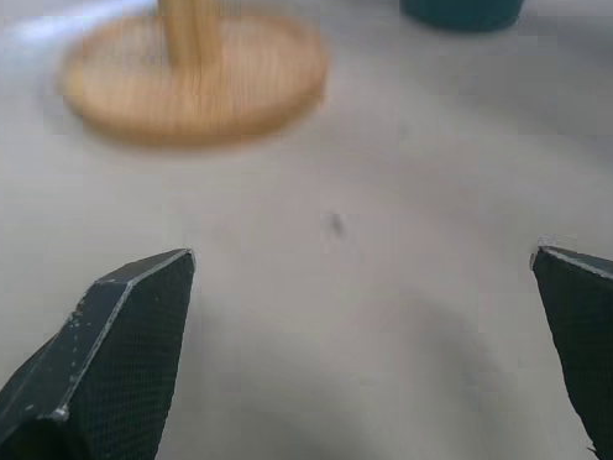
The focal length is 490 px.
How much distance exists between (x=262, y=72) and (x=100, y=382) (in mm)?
185

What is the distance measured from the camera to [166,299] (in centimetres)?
8.7

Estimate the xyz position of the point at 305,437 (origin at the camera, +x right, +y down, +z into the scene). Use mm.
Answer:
(0, 48, 113)

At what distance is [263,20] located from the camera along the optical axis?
0.260 m

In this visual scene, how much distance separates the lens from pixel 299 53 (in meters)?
0.235

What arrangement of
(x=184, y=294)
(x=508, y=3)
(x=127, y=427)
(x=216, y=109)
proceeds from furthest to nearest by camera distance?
1. (x=508, y=3)
2. (x=216, y=109)
3. (x=184, y=294)
4. (x=127, y=427)

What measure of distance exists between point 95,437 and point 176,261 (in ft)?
0.124

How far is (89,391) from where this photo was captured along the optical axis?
0.061 m

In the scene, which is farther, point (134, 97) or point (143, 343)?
point (134, 97)

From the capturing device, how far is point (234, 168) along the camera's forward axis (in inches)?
7.51

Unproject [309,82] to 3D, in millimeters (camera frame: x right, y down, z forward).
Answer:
(2, -65, 217)

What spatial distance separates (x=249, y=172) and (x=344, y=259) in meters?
0.060

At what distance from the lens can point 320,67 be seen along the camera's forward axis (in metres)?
0.226

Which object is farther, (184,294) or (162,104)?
(162,104)

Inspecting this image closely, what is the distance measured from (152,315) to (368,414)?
6.3 centimetres

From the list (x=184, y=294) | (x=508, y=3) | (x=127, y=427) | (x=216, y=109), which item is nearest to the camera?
(x=127, y=427)

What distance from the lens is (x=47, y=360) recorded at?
6.2 cm

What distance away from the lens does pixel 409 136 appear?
0.655 ft

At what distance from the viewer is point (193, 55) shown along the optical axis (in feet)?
0.712

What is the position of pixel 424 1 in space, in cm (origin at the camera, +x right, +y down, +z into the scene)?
(6.7, -12.9, 27.3)

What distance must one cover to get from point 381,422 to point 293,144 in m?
0.120

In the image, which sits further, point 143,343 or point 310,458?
point 310,458

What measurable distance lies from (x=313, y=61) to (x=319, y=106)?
1.01 inches
